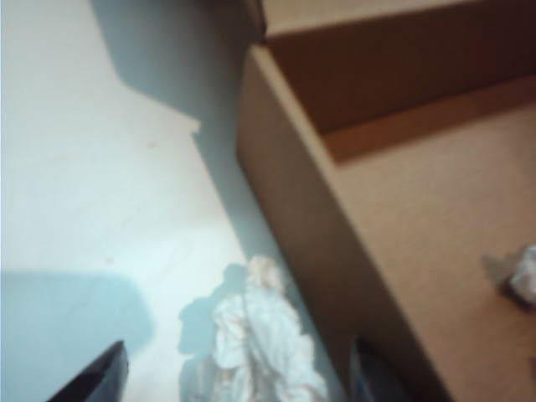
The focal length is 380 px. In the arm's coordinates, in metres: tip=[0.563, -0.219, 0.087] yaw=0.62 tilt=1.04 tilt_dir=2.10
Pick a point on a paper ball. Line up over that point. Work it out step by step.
Paper ball: pixel (260, 353)
Where the gripper would land: (237, 354)
Offset right in the picture ≈ 0.005 m
Offset up in the picture ≈ 0.000 m
Picture right, in the arm's axes = (cos(yaw), sin(yaw)) = (cos(0.62), sin(0.62)) = (0.814, 0.581)
Picture up, in the arm's axes = (-sin(yaw), cos(yaw)) = (-0.581, 0.814)
Move = offset right × picture right + offset up × picture up = 0.005 × (0.814, 0.581) + 0.000 × (-0.581, 0.814) = (0.004, 0.003) m
Target = tip + move = (0.563, -0.219) + (0.004, 0.003) = (0.567, -0.216) m
Length of the move = √(0.004² + 0.003²) = 0.005 m
Already lined up (within 0.02 m)? 0.005 < 0.02, so yes
